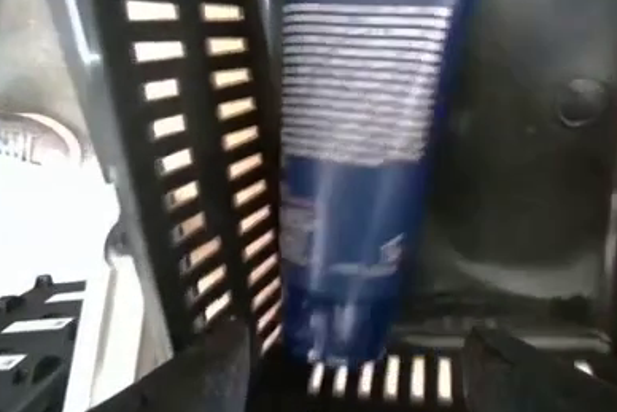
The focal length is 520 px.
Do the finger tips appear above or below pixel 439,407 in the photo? above
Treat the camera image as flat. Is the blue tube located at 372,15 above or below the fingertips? above
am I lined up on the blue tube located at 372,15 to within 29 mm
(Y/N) N
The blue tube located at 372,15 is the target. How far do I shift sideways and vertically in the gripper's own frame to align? 0.3 cm right, then 6.4 cm up
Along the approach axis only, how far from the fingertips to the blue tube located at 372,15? 2.1 cm
